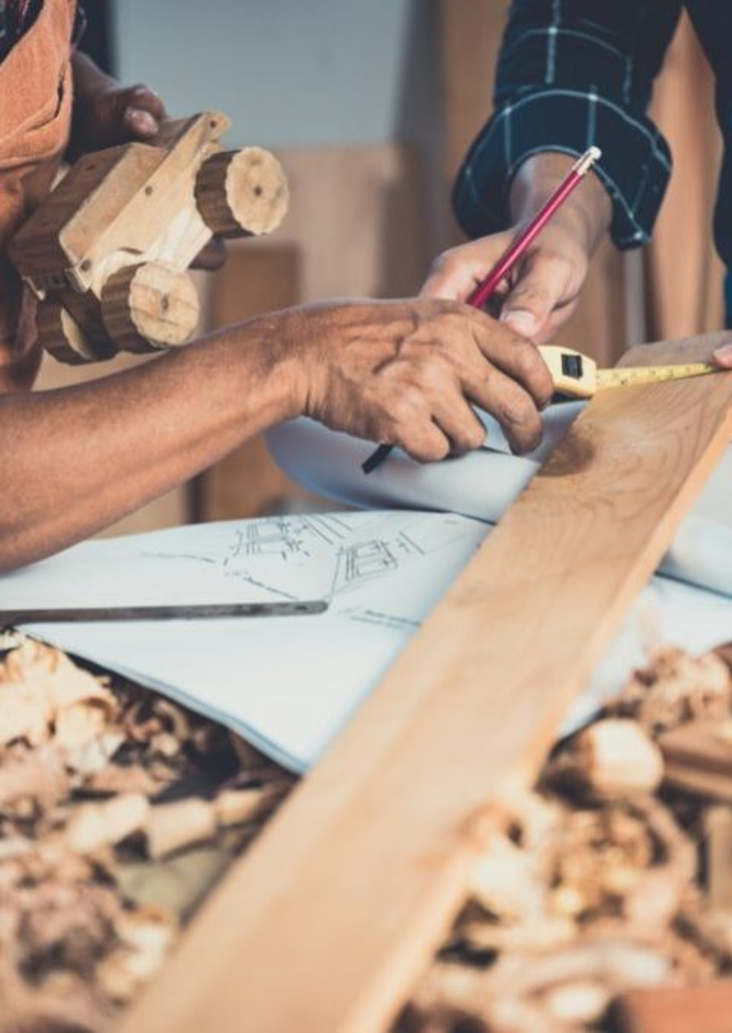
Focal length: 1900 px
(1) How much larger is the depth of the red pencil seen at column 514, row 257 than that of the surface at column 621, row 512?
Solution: ~0.15 m
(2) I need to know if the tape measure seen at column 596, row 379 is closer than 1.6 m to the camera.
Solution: yes
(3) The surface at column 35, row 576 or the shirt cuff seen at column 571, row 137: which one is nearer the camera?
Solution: the surface at column 35, row 576
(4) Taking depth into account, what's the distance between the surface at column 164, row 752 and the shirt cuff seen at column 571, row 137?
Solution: ~0.47 m
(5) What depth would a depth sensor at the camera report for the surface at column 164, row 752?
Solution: ~0.67 m
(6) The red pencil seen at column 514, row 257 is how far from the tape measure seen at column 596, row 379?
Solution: ~0.07 m
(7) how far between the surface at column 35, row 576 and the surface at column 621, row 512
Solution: ~0.26 m
